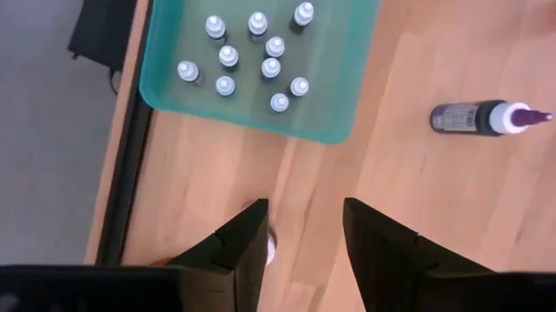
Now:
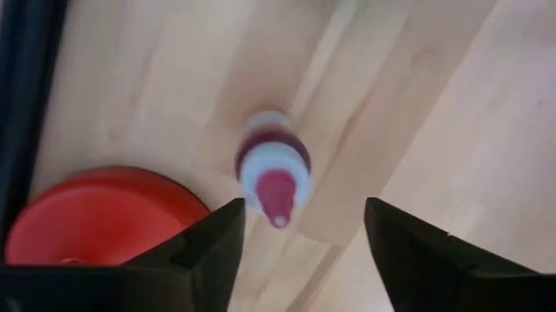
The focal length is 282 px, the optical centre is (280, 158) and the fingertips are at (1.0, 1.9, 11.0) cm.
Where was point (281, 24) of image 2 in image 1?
[257, 160]
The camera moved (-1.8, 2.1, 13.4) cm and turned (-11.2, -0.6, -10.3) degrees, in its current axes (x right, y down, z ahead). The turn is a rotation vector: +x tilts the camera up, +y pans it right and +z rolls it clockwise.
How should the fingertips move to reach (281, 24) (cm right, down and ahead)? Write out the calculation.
In image 1: (257, 160)
Lens distortion: small
Corrected for the turn = (257, 160) rotated by (11.2, 0.6, 10.3) degrees = (265, 101)
Disparity in y = 101 − 24 = 77 px
Pixels from centre = 101 − 158 = -57 px
Depth = (focal length × move down − pixels from centre × move ahead) ÷ disparity = (282 × 2.1 − (-57) × 13.4) ÷ 77 = (592.2 − (-763.8)) ÷ 77 = 1356 ÷ 77 = 17.6 cm
Right of the camera = (x − centre x) × depth ÷ focal length = (281 − 280) × 17.6 ÷ 282 = 0.1 cm
Down from the camera = (y − centre y) × depth ÷ focal length = (24 − 158) × 17.6 ÷ 282 = -8.4 cm
From the fingertips = (right, down, depth) − fingertips = (0.1, -8.4, 17.6) − (1.0, 1.9, 11.0) = (-0.9, -10.3, 6.6) cm
Would closing now pinch that exact spot? no
